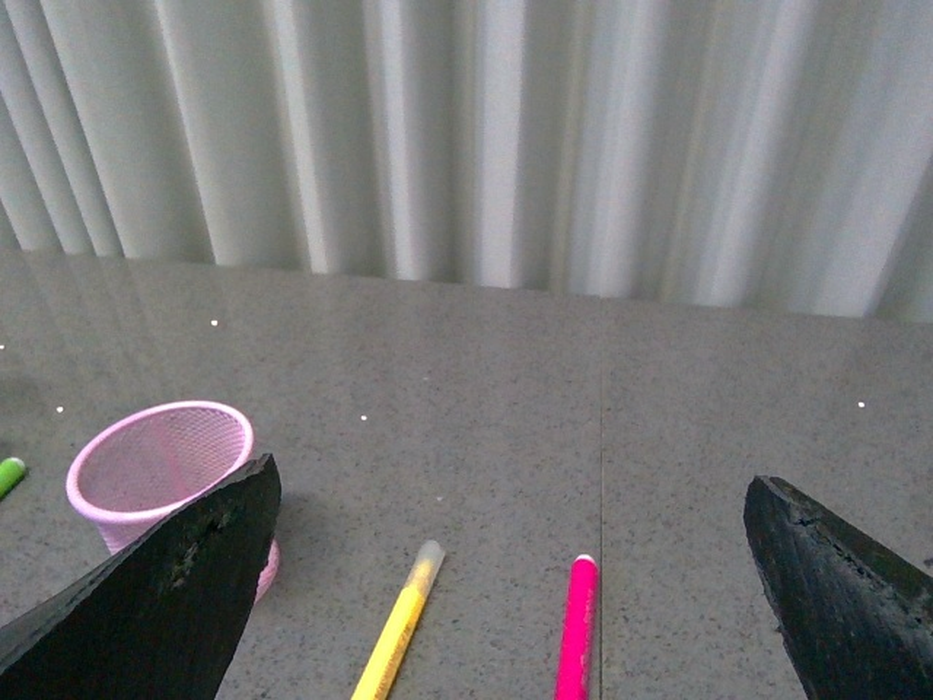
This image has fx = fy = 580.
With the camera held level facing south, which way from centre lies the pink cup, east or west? east
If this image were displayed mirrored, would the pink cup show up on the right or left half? right
